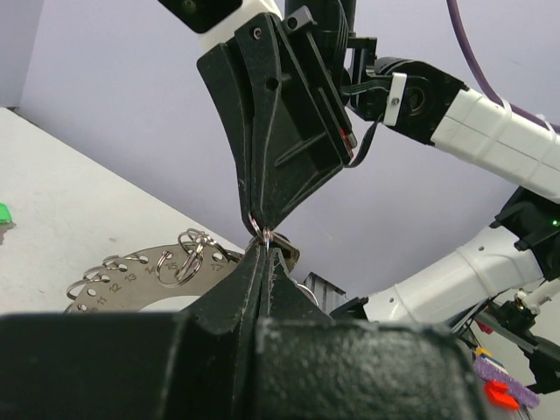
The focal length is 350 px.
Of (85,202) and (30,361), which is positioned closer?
(30,361)

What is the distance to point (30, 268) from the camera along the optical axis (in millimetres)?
421

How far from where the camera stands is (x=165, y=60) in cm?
66.4

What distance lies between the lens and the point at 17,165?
22.24 inches

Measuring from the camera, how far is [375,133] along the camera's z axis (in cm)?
65.0

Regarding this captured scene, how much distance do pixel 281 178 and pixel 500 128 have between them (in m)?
0.241

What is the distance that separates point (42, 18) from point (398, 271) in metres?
0.889

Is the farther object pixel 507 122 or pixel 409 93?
pixel 507 122

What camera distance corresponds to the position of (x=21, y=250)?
1.426 feet

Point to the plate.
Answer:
[144,278]

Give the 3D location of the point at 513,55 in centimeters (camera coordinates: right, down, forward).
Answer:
(38.6, -26.0, 55.8)

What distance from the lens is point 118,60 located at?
67.9 centimetres

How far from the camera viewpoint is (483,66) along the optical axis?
1.868 feet

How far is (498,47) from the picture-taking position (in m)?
0.557

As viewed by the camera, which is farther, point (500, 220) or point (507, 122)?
point (500, 220)

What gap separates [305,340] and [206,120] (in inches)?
27.76

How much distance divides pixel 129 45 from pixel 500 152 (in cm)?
66.5

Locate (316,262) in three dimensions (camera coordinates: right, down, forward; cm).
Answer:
(8.4, 10.6, 76.3)
